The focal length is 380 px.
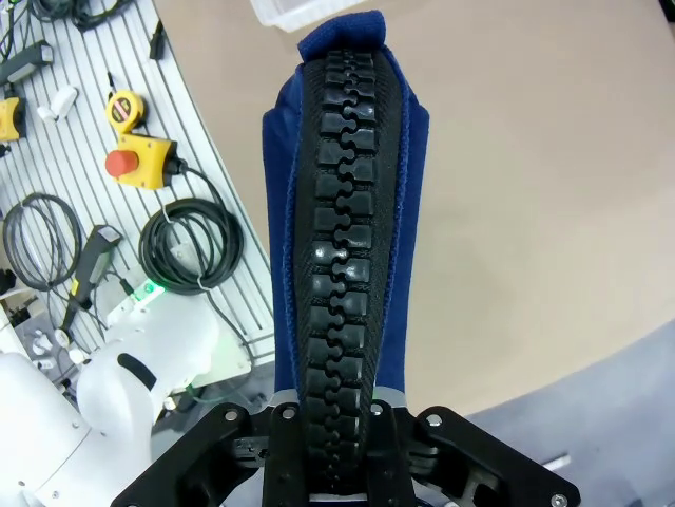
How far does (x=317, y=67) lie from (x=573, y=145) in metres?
0.39

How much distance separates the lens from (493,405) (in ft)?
1.53

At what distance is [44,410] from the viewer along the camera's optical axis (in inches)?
10.37

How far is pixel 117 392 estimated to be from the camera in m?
0.37

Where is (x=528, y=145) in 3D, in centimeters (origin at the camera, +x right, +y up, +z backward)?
(20.4, 12.4, -36.2)

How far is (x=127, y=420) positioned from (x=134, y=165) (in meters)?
0.33

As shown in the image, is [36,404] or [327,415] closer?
[327,415]

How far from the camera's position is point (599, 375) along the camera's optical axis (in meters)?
1.42

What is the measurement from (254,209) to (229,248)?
152 millimetres

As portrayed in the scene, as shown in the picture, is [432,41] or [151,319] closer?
[432,41]

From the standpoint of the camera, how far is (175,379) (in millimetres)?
476

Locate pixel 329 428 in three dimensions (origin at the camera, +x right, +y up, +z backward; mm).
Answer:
(-2, -38, -83)

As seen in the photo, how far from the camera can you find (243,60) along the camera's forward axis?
361 millimetres

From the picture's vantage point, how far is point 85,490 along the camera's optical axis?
250 millimetres

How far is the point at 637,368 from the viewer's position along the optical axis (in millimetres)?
1391

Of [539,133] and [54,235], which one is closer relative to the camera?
[539,133]

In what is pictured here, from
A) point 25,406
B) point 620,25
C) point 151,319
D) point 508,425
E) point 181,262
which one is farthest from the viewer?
point 508,425

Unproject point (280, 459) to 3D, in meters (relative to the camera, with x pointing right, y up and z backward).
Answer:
(-0.014, -0.048, -0.083)

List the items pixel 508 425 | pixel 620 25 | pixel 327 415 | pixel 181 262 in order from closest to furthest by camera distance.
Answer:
pixel 327 415 < pixel 620 25 < pixel 181 262 < pixel 508 425

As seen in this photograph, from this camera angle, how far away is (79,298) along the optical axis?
0.59 meters

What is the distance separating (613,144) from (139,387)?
0.62 metres

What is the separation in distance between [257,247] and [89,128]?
0.37 metres

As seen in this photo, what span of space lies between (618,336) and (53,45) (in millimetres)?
1035
